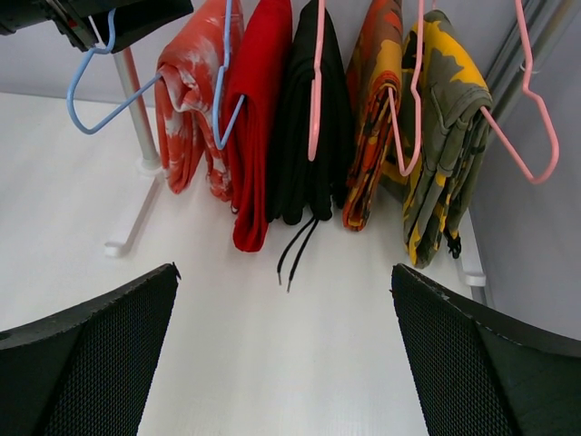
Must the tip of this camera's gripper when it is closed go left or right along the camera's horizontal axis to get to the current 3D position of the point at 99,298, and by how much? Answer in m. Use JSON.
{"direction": "left", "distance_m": 0.052}

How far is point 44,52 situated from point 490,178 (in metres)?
0.870

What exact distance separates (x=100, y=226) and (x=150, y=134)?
6.80 inches

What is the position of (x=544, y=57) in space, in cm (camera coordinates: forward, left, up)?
(41.1, -29.7, 19.1)

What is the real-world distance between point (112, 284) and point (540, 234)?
0.609 m

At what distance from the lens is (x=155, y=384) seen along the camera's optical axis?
455mm

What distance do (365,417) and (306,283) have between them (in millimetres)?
192

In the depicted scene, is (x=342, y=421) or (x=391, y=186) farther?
(x=391, y=186)

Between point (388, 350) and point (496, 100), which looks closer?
point (388, 350)

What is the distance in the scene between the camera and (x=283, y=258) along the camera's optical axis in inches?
22.02

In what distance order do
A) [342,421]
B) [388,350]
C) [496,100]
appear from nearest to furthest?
[342,421]
[388,350]
[496,100]

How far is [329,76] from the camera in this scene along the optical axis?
390 mm

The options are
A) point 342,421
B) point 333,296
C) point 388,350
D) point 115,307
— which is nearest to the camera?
point 115,307

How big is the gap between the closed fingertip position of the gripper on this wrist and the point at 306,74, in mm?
261

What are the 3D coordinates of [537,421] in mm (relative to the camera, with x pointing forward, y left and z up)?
(64, -45, -37)

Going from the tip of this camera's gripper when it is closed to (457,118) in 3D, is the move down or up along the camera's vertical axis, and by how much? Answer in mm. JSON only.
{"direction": "up", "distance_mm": 122}

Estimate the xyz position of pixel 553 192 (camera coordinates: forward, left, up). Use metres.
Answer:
(0.456, -0.341, 0.038)

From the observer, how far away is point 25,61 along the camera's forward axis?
714 mm

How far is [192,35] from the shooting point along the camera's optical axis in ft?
1.258

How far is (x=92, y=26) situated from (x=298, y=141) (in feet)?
0.752

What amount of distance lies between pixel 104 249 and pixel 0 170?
28.9 cm

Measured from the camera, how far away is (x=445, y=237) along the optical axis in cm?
53.6

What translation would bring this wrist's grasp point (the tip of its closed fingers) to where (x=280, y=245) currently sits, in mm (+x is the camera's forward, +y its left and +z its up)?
(423, 12, -19)

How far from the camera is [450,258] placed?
22.19 inches

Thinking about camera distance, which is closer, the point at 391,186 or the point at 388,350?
the point at 388,350

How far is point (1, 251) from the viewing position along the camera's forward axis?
555 mm

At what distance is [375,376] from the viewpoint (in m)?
0.468
